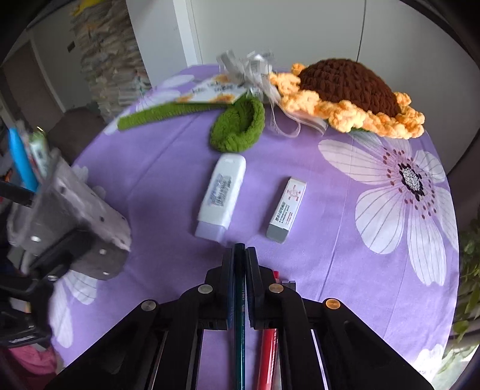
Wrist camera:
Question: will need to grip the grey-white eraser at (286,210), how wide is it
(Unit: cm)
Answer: 1.6

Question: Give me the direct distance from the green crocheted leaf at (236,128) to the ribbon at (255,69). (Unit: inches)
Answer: 3.1

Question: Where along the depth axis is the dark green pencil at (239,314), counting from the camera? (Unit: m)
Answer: 0.105

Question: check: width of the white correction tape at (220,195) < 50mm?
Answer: Yes.

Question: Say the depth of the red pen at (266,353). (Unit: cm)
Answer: 9.3

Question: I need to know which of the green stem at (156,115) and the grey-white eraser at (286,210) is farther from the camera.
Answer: green stem

